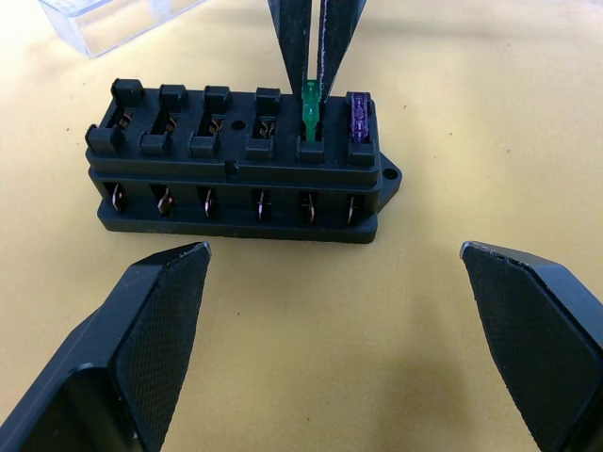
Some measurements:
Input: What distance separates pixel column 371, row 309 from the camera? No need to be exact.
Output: Around 112 mm.
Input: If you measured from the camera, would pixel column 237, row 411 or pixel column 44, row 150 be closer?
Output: That would be pixel column 237, row 411.
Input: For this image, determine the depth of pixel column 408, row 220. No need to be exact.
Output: It's 129 mm away.
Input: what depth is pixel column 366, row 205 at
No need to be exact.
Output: I'd say 116 mm.
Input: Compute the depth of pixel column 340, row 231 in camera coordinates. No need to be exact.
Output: Maybe 120 mm.
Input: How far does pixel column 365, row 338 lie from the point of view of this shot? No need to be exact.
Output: I'd say 107 mm.
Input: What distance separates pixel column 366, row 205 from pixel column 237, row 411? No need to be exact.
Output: 69 mm or so.
